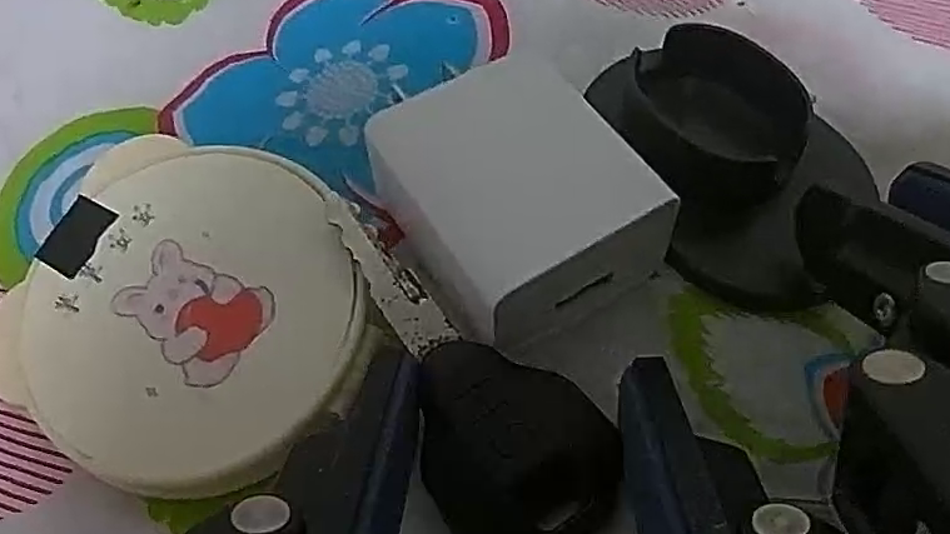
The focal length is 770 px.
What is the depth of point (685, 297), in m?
0.142
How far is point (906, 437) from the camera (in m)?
0.064
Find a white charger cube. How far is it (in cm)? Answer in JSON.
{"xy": [535, 218], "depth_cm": 12.6}
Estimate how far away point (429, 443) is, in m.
0.114
